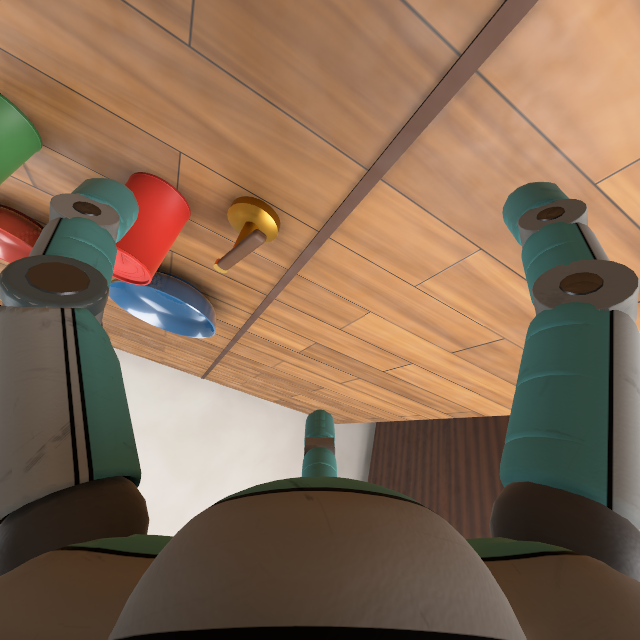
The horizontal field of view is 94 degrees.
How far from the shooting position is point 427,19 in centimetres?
16.2

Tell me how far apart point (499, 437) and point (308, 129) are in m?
1.312

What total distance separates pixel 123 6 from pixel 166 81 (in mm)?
41

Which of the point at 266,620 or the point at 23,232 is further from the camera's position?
the point at 23,232

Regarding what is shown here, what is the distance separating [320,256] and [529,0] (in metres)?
0.248

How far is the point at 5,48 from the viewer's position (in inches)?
9.06

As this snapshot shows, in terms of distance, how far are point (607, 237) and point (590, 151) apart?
9.0cm

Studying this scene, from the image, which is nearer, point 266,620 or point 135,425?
point 266,620

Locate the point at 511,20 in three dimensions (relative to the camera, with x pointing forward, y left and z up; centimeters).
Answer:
(15.3, -9.8, 15.3)

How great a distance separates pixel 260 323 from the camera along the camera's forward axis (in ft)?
1.880

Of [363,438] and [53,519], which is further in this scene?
[363,438]

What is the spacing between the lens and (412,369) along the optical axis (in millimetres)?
594

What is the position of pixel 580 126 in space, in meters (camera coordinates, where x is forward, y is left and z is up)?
(0.188, -0.163, 0.121)

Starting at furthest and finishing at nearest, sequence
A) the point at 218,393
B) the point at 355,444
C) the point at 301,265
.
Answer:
the point at 355,444, the point at 218,393, the point at 301,265

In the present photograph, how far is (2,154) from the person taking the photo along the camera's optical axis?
27.0 cm

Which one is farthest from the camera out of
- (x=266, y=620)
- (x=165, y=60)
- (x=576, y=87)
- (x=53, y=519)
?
(x=165, y=60)

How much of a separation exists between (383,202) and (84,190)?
0.223 metres

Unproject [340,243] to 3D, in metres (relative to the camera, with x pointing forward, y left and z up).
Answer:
(0.330, -0.023, 0.084)

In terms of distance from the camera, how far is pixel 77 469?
2.09 inches

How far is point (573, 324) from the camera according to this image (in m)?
0.072

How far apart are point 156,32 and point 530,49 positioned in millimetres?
229

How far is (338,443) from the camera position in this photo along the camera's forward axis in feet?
6.210

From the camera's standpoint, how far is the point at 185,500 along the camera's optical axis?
4.727 ft
